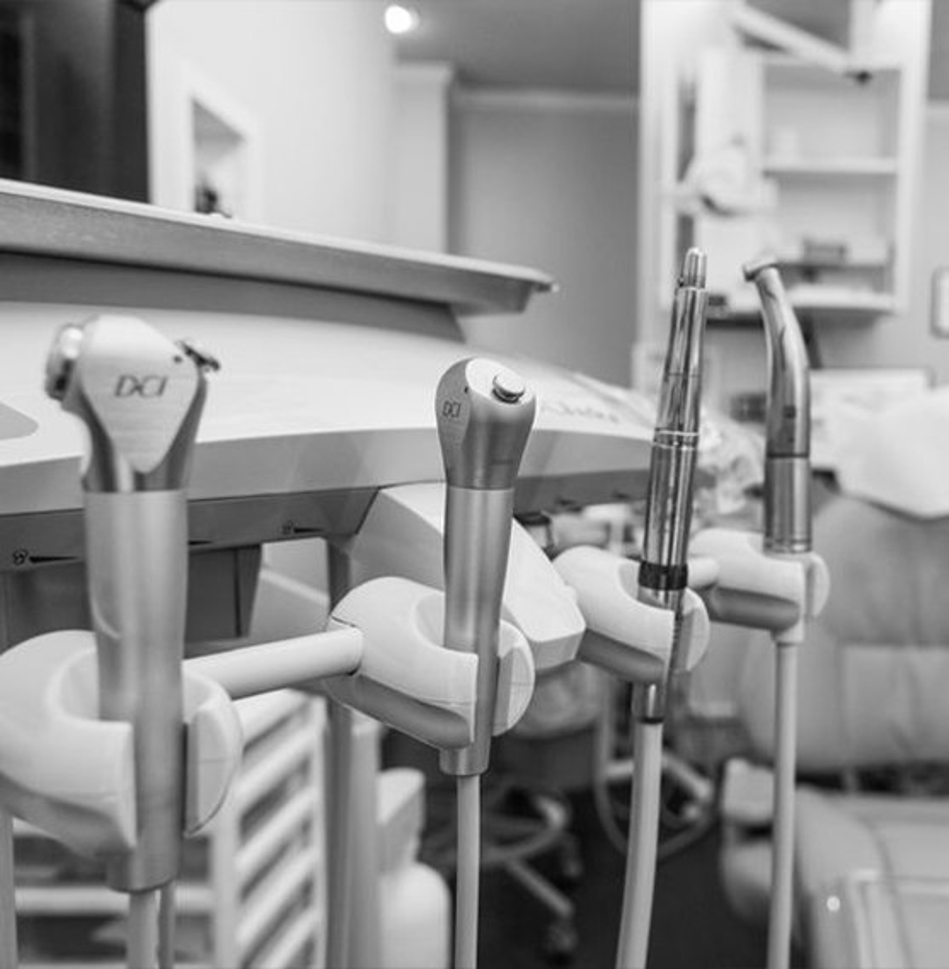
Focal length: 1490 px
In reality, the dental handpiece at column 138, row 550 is 0.027 metres wide.
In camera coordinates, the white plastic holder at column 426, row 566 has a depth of 0.498 metres.
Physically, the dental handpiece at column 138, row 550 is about 0.159 metres in length.
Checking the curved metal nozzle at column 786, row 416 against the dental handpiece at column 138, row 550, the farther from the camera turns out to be the curved metal nozzle.
